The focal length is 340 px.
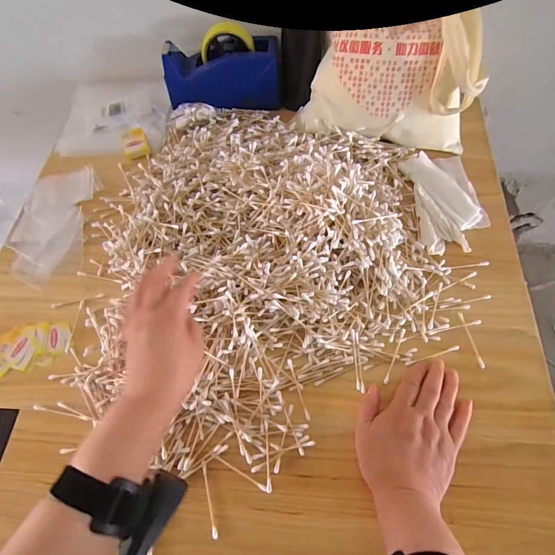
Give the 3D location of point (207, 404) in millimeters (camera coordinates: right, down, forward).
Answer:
(-81, 147, 395)

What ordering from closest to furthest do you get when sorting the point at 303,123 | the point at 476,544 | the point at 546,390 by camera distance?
the point at 476,544, the point at 546,390, the point at 303,123

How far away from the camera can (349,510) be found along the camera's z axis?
36.3cm

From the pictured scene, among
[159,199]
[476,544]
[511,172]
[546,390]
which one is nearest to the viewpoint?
[476,544]

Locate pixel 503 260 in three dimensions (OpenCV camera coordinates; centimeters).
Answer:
(33.1, -2.4, 49.7)

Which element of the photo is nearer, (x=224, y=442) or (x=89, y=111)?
(x=224, y=442)

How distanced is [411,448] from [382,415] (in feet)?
0.136

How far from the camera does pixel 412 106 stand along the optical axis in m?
0.517

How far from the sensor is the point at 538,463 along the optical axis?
378 millimetres

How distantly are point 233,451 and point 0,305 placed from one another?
393 mm

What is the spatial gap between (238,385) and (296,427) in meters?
0.084

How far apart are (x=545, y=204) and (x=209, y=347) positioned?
94.8 cm

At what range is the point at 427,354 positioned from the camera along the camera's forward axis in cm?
43.1

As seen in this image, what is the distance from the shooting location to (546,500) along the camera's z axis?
0.363 meters

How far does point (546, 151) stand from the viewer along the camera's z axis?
2.486ft

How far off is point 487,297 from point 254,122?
0.472 meters

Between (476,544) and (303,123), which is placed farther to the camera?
(303,123)

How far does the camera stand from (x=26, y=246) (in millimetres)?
536

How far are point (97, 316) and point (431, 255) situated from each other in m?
0.480

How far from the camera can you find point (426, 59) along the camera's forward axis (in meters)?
0.487

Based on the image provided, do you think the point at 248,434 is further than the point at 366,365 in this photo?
No

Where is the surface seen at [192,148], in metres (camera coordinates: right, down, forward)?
(-0.142, -0.216, 0.569)

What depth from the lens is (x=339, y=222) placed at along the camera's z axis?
0.448m
